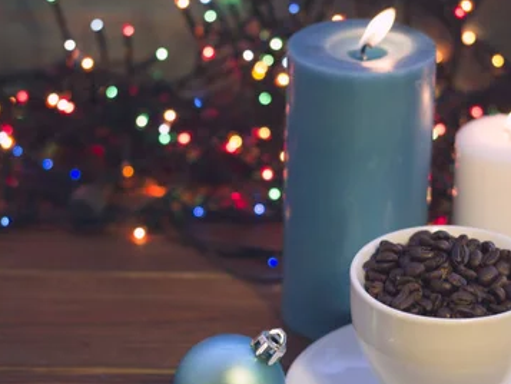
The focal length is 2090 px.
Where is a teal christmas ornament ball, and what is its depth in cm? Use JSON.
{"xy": [228, 381], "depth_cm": 93.5}
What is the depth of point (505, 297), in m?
0.90
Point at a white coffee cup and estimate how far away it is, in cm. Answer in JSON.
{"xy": [460, 350], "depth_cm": 89.1}
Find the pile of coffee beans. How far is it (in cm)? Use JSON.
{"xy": [448, 277], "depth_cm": 91.2}
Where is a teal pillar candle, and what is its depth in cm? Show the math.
Location: (351, 158)
Opposite edges: (311, 336), (365, 20)
Apparent size = √((365 - 311)² + (336 - 20)²) = 321 px
True size ≈ 15.4 cm
Distance from the camera = focal length × true size / apparent size = 2090 × 15.4 / 321 = 100.3 cm
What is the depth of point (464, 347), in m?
0.89
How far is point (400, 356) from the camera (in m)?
0.91
